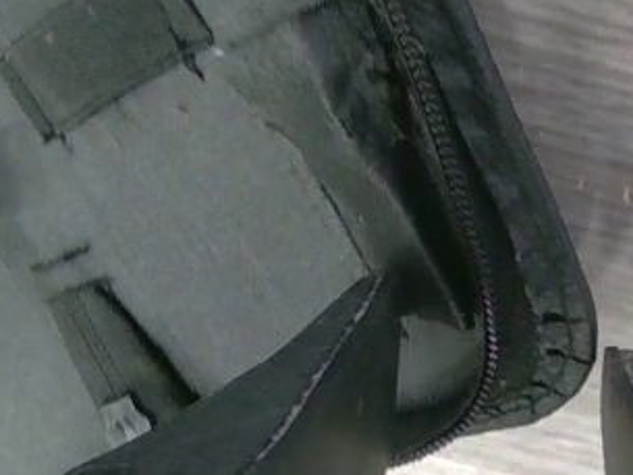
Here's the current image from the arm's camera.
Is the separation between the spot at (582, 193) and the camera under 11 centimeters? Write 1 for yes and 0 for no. 0
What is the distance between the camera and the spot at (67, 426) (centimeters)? 20.6 centimeters
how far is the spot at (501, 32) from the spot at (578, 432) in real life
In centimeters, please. 8.0 centimeters
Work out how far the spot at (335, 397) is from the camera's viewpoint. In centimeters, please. 11.4 centimeters
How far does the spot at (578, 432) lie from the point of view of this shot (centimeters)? 17.1 centimeters
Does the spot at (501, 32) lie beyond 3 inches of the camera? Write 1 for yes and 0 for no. 1
